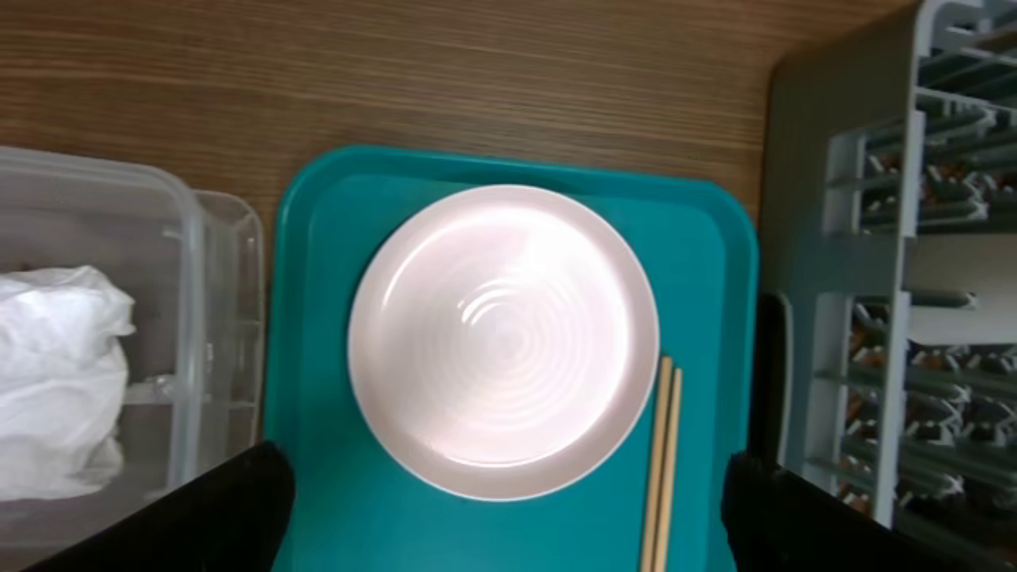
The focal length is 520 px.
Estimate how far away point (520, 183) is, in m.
0.32
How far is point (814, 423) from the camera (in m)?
0.31
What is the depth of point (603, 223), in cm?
31.3
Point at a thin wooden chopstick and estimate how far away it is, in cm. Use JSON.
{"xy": [665, 359], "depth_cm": 34.1}
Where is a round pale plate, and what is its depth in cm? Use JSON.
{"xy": [506, 334], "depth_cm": 31.9}
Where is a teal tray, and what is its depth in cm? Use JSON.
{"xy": [375, 521], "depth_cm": 30.8}
